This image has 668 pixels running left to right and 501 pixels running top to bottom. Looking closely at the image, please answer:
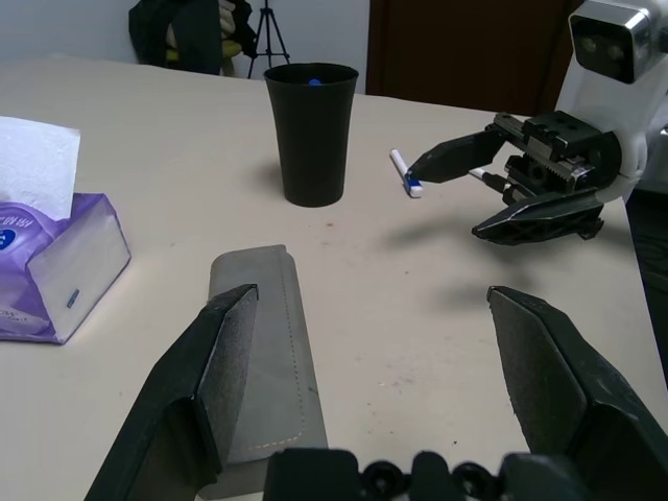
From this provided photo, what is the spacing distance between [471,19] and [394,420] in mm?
2006

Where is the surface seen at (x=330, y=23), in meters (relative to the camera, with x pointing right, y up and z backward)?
(-0.021, 1.154, -2.060)

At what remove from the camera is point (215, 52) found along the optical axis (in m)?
1.530

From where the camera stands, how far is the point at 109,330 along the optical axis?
262mm

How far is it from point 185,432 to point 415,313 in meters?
0.216

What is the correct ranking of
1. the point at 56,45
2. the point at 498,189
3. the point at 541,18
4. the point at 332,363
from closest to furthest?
the point at 332,363 < the point at 498,189 < the point at 56,45 < the point at 541,18

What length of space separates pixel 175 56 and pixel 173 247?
1500mm

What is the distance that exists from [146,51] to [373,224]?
5.365 ft

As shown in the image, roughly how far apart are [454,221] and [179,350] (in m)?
0.321

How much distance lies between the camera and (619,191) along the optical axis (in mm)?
255

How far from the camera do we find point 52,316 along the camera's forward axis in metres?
0.242

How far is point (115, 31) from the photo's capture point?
158.4cm

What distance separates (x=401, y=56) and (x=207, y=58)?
95.7cm

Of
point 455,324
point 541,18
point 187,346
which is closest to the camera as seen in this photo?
point 187,346

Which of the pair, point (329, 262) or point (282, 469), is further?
point (329, 262)

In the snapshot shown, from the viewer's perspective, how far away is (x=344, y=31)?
2058 mm

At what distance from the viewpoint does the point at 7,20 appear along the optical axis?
126.3cm

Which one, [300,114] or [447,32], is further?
[447,32]

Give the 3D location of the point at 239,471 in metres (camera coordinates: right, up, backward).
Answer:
(-0.041, -0.095, -0.173)

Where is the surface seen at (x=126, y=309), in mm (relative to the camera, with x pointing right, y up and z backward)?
(-142, -40, -278)

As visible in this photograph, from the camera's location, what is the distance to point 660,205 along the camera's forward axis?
5.720ft

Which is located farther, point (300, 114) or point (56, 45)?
point (56, 45)

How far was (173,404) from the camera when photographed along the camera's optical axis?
0.073 metres
